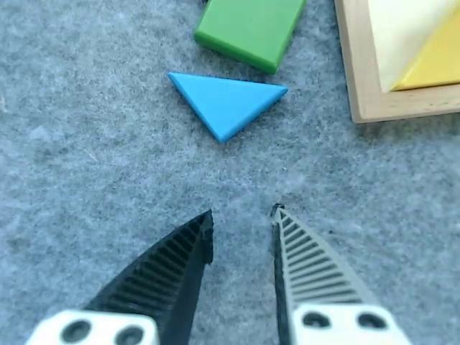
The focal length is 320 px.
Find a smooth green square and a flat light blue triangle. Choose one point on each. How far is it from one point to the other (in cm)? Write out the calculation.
Smooth green square: at (249, 25), depth ~ 12.2 cm
Flat light blue triangle: at (226, 100), depth ~ 12.2 cm
Offset in the image plane ~ 2.9 cm
Depth offset = 12.2 - 12.2 = 0.0 cm
Total distance = sqrt(offset in the image plane**2 + depth offset**2) = sqrt(2.9**2 + 0.0**2) = 2.9 cm
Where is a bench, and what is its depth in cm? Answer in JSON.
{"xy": [87, 157], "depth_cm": 12.8}
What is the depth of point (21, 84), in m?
0.130
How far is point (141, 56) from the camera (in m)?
0.130
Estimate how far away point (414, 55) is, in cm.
12.4
